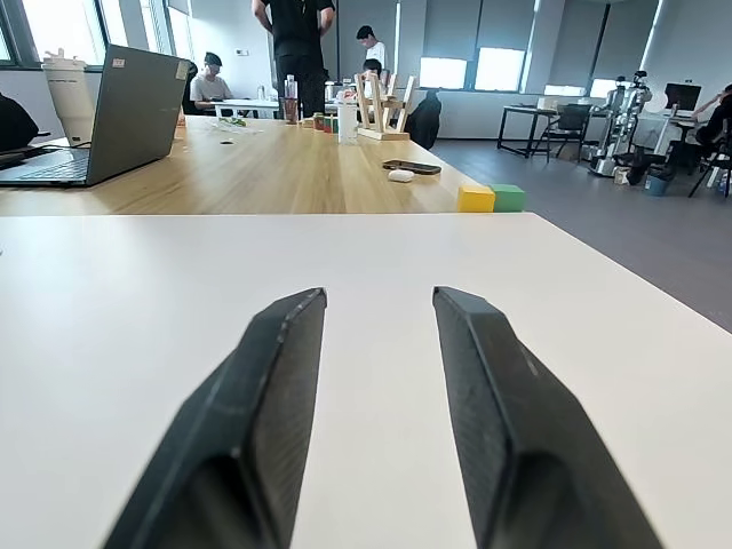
[request] What depth would a depth sensor at the camera report for the spot at (x=414, y=205)? Reply in plain English.
[reply] Depth: 595mm.
[request] Which is further off, the yellow block at (x=477, y=200) or the spot at (x=207, y=188)? Reply in plain English.
[reply] Farther: the spot at (x=207, y=188)
[request] How far away does the green block at (x=509, y=198) sit from the point where this was shot? Reply in plain English.
[reply] The depth is 524mm.
[request] Who is nearer to the camera, the spot at (x=311, y=208) or the spot at (x=461, y=460)? Reply in plain English.
[reply] The spot at (x=461, y=460) sits closer.
[request] Which is the more faraway one, the spot at (x=133, y=496) or the spot at (x=488, y=337)? Reply in plain English.
[reply] The spot at (x=488, y=337).
[request] What's the as-the-crow-flies distance from the yellow block at (x=477, y=200) to the spot at (x=414, y=205)? Reply in plain English.
[reply] They're about 115mm apart.
